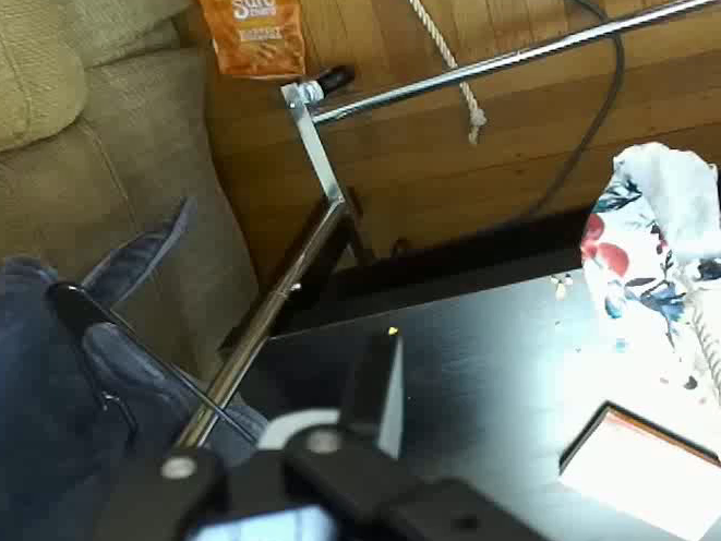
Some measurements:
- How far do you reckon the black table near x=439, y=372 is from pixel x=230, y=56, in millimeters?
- approx 583mm
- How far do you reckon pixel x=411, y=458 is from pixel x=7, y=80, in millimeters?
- approx 584mm
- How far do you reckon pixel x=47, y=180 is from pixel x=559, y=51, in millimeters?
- approx 621mm
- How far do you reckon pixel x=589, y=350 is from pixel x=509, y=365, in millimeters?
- approx 88mm
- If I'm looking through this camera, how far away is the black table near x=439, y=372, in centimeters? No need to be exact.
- I'd say 88cm.
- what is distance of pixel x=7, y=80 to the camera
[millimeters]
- About 825mm from the camera.
